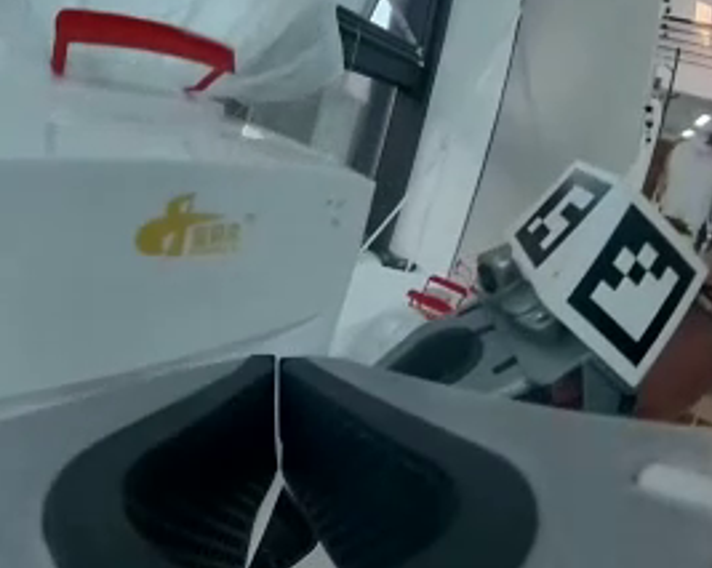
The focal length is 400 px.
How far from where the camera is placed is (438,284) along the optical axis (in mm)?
1084

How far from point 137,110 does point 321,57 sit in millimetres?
172

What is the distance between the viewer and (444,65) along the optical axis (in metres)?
1.254

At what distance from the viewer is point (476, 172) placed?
1277mm

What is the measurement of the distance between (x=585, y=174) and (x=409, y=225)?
49.74 inches

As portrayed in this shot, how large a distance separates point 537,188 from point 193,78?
1201 mm

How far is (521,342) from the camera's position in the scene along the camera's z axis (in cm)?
20.0

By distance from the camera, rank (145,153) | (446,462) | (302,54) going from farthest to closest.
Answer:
1. (302,54)
2. (145,153)
3. (446,462)

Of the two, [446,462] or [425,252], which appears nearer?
[446,462]

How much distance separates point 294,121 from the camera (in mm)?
1199

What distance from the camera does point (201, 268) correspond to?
0.187m

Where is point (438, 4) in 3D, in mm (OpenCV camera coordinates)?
(324, -925, 1161)

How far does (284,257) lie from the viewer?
23.5 cm

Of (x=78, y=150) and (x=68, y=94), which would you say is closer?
(x=78, y=150)

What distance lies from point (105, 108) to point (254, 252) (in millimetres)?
110

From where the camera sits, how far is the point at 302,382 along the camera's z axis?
0.330ft

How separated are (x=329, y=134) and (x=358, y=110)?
0.157m

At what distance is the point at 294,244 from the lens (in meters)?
0.237

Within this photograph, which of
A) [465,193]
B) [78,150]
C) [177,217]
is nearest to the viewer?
[78,150]

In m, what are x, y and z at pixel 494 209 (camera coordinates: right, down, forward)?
(0.451, -0.224, 1.290)

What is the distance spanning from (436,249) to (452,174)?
0.260m

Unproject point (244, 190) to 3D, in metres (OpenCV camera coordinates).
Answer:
(-0.054, -0.044, 0.186)

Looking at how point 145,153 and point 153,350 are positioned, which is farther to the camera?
point 153,350
